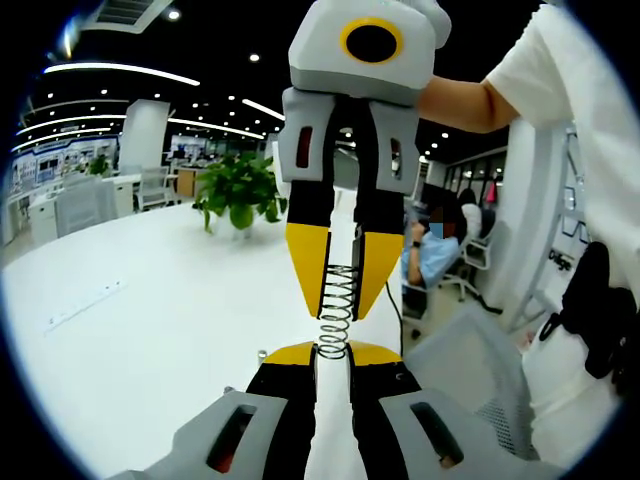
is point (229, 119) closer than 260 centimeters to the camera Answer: no
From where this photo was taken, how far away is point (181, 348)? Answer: 24.9 centimeters
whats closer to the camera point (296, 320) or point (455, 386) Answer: point (455, 386)
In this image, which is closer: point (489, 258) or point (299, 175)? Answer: point (299, 175)
